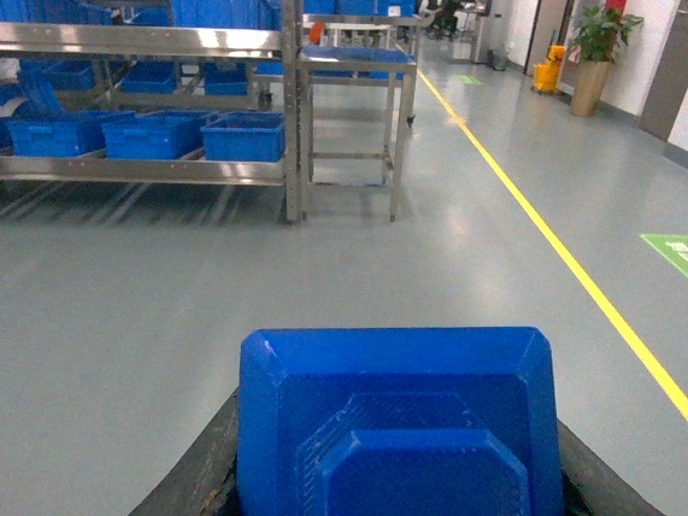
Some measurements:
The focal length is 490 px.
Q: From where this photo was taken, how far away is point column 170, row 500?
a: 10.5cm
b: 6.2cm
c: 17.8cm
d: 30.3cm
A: b
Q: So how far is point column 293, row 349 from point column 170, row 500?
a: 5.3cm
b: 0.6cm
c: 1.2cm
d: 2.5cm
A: d
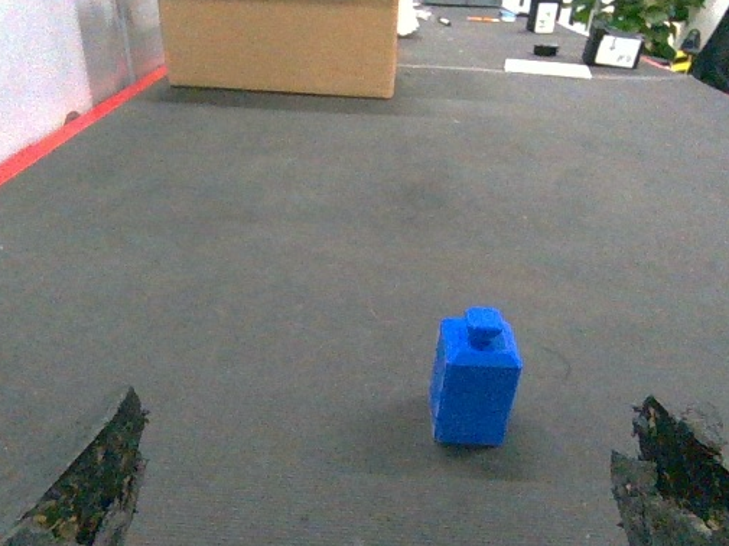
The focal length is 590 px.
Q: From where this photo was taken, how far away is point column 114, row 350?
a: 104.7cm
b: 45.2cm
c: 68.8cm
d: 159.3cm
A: b
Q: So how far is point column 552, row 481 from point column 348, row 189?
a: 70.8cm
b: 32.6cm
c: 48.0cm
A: c
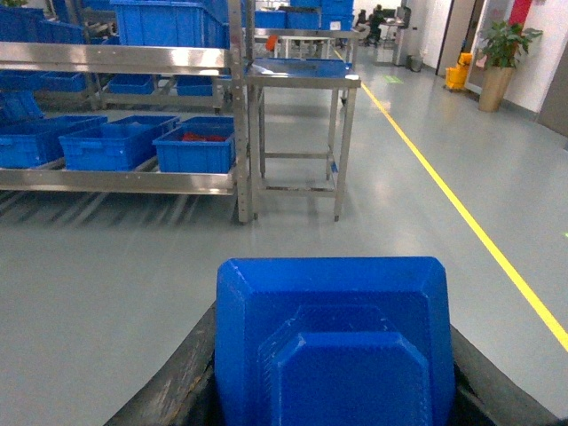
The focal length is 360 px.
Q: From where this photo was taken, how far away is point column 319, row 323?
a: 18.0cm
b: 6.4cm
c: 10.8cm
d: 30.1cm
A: b
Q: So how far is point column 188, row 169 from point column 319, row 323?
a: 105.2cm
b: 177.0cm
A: b
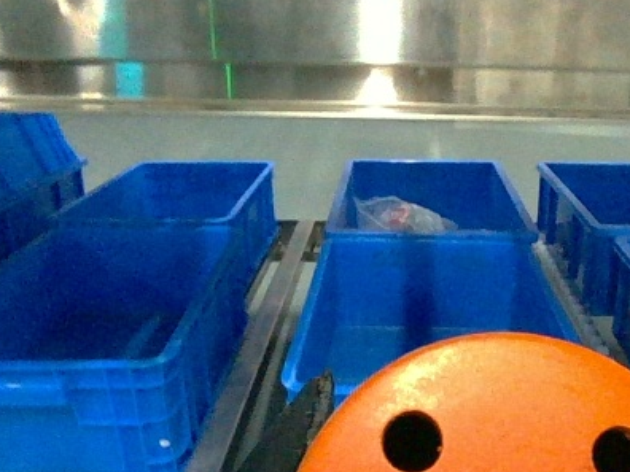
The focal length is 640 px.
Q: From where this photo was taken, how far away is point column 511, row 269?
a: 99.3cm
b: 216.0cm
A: a
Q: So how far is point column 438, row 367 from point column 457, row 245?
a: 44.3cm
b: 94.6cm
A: b
